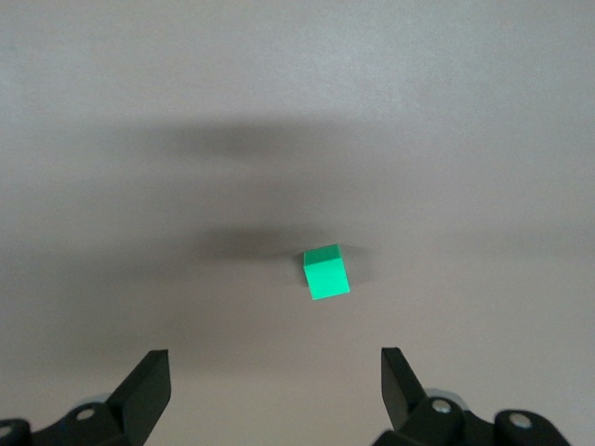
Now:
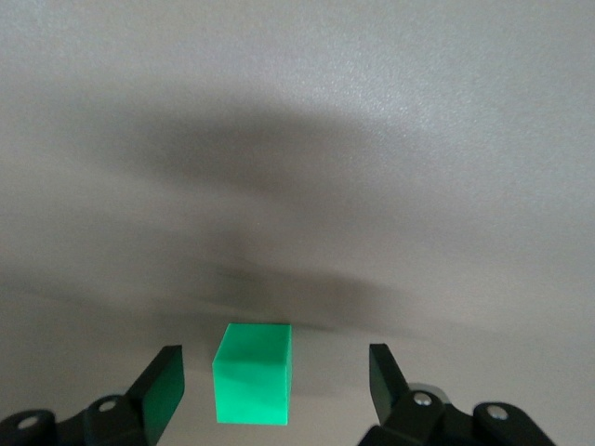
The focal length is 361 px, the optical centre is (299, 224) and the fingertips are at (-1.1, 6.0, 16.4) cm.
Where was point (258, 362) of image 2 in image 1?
[326, 260]
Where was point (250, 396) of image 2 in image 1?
[327, 280]
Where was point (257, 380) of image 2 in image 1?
[329, 270]
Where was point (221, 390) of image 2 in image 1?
[312, 279]
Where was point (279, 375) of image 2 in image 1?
[339, 265]
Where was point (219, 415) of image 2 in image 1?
[313, 294]
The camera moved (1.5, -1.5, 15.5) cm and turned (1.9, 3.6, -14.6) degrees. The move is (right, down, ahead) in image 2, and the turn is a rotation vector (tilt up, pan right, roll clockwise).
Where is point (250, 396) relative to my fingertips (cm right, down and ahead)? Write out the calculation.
Match in image 1: (327, 280)
Lens distortion: small
Corrected for the turn = (327, 280) rotated by (-1.9, -3.6, 14.6) degrees = (288, 295)
Disparity in y = 295 - 396 = -101 px
Pixels from centre = 295 - 224 = 71 px
Depth = (focal length * move down - pixels from centre * move ahead) / disparity = (361 * (-1.5) - 71 * 15.5) / (-101) = (-541.5 - 1100.5) / (-101) = -1642 / (-101) = 16.3 cm
Right of the camera = (x - centre x) * depth / focal length = (250 - 299) * 16.3 / 361 = -2.2 cm
Down from the camera = (y - centre y) * depth / focal length = (396 - 224) * 16.3 / 361 = 7.8 cm
From the fingertips = (right, down, depth) - fingertips = (-2.2, 7.8, 16.3) - (-1.1, 6.0, 16.4) = (-1.1, 1.8, -0.1) cm
Would closing now pinch that exact spot? maybe
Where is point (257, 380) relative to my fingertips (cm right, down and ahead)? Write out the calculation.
Match in image 1: (329, 270)
Lens distortion: small
Corrected for the turn = (329, 270) rotated by (-1.9, -3.6, 14.6) degrees = (292, 285)
Disparity in y = 285 - 380 = -95 px
Pixels from centre = 285 - 224 = 61 px
Depth = (focal length * move down - pixels from centre * move ahead) / disparity = (361 * (-1.5) - 61 * 15.5) / (-95) = (-541.5 - 945.5) / (-95) = -1487 / (-95) = 15.7 cm
Right of the camera = (x - centre x) * depth / focal length = (257 - 299) * 15.7 / 361 = -1.8 cm
Down from the camera = (y - centre y) * depth / focal length = (380 - 224) * 15.7 / 361 = 6.8 cm
From the fingertips = (right, down, depth) - fingertips = (-1.8, 6.8, 15.7) - (-1.1, 6.0, 16.4) = (-0.7, 0.8, -0.7) cm
Would closing now pinch that exact spot? yes
